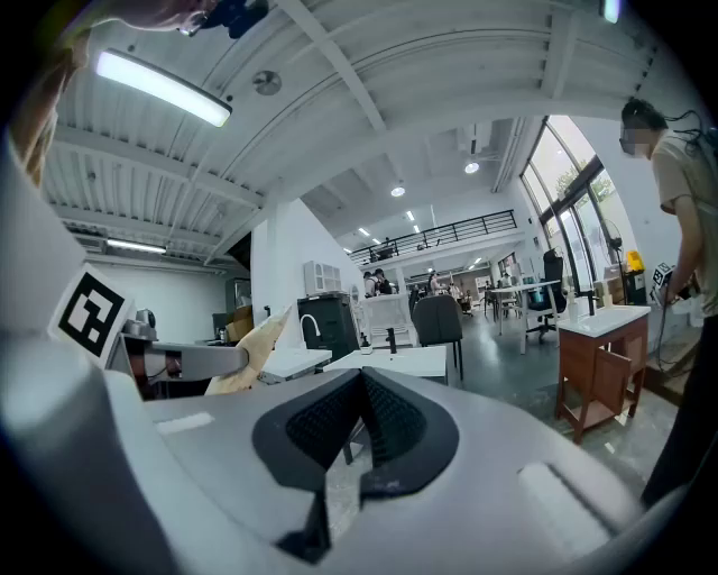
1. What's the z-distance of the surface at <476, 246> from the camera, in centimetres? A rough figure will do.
513 centimetres
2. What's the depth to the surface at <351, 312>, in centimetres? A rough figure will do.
205 centimetres
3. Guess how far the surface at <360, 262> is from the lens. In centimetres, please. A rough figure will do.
801 centimetres
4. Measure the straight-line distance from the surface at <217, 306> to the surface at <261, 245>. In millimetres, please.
2485 millimetres
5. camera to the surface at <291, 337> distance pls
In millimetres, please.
1713 millimetres
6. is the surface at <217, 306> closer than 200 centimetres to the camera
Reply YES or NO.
NO
